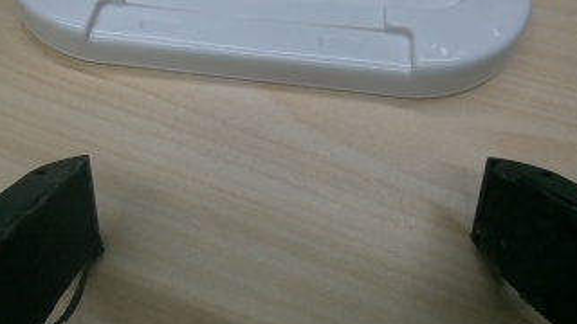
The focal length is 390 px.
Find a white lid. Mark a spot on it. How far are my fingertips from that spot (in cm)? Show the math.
Where the fingertips would meet: at (280, 166), depth ≈ 11.2 cm
White lid: at (381, 11), depth ≈ 11.9 cm
Ahead = object depth − fingertip depth = 11.9 − 11.2 = 0.7 cm
Right of the fingertips ≈ 3.1 cm
Down from the fingertips ≈ -4.7 cm
Distance = √(ahead² + right² + down²) = √(0.7² + 3.1² + (-4.7)²) = 5.7 cm
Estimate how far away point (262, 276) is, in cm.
9.3
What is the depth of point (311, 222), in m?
0.099
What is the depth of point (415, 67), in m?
0.108
